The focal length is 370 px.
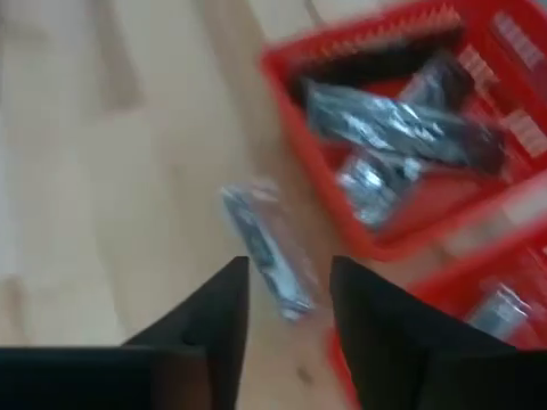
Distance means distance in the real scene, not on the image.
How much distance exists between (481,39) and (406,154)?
0.091 metres

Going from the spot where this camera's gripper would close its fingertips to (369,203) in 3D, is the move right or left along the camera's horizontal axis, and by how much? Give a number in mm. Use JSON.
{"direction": "right", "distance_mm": 43}

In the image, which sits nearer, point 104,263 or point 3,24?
point 104,263

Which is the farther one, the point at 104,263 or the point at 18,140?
the point at 18,140

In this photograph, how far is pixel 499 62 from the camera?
0.219 m

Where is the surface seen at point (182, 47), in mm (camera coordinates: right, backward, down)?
(-60, -244, -105)

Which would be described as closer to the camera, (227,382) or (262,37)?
(227,382)

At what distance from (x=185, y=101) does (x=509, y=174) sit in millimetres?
196

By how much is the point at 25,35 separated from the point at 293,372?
270 millimetres

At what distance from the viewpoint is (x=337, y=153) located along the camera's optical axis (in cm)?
20.5

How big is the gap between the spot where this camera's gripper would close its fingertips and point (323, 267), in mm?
88

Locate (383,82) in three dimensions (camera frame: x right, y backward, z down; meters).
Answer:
(0.063, -0.216, -0.071)

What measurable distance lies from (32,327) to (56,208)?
6.2 centimetres

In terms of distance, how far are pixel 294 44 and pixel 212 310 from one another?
14.6 centimetres

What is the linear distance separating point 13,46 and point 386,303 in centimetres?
28.3

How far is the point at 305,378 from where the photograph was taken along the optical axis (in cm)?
17.5

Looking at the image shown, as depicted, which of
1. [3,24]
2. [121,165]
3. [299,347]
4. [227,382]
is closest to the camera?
[227,382]

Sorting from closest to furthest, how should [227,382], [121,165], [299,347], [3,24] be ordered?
[227,382] → [299,347] → [121,165] → [3,24]

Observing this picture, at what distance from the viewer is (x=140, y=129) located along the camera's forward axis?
0.220 m

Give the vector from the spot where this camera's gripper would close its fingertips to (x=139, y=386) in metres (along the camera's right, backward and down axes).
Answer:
(-0.019, 0.076, -0.003)

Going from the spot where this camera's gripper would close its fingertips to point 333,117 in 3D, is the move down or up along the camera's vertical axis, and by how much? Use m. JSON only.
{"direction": "up", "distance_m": 0.065}

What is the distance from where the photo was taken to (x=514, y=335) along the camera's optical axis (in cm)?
17.7

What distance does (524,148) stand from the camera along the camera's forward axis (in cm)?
21.9

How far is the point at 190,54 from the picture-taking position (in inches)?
9.54

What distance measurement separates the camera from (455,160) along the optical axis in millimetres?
203

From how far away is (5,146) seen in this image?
21.0cm

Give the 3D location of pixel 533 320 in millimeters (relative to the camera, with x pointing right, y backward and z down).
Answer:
(128, -183, 57)
